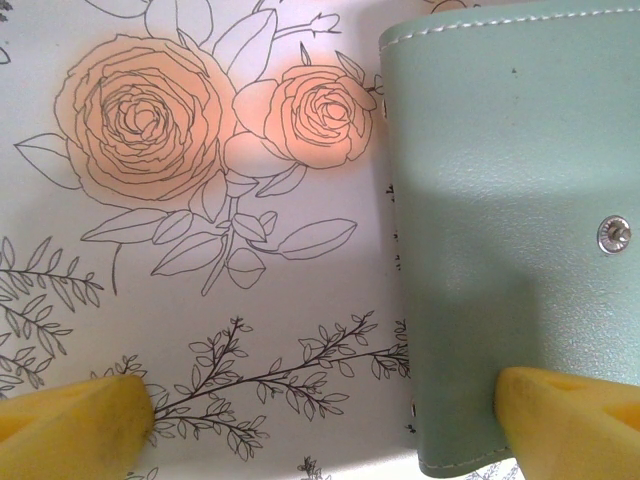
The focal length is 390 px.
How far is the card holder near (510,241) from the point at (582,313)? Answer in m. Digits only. 0.026
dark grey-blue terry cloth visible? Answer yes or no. No
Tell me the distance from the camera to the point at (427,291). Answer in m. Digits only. 0.087
